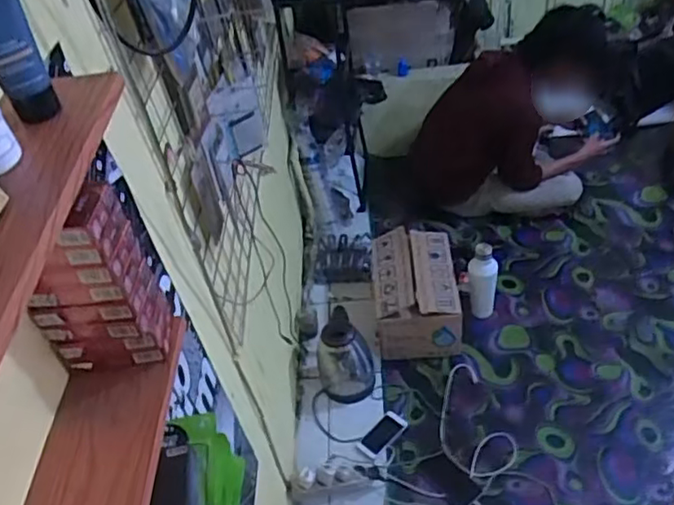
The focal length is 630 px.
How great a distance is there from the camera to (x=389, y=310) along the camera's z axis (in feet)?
5.567

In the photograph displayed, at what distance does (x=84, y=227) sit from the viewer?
48.4cm

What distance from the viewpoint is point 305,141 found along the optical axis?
6.769 ft

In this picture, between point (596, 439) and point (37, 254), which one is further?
point (596, 439)

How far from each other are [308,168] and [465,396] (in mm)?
918

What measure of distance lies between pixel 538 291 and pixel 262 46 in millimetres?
1081

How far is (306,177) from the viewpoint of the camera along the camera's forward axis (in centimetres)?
211.2

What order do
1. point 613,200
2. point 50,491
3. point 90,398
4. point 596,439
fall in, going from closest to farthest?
point 50,491
point 90,398
point 596,439
point 613,200

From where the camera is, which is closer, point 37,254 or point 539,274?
point 37,254

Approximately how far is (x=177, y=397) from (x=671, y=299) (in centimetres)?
156.7

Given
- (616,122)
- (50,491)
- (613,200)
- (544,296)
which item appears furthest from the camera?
(616,122)

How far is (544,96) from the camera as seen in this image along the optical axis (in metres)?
2.414

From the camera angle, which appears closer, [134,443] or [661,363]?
[134,443]

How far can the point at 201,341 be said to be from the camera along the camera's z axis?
0.987m

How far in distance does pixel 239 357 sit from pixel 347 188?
119.4cm

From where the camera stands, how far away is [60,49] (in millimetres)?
653

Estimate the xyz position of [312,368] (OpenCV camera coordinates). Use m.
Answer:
(-0.068, 0.338, 1.805)

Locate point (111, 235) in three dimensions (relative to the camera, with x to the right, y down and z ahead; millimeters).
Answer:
(-183, -12, 520)

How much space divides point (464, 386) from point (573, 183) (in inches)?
36.37

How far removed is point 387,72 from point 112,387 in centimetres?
199.6

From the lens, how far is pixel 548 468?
1486mm

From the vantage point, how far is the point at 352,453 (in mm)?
1583

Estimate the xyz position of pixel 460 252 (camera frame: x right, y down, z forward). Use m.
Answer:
(0.406, 0.002, 2.054)
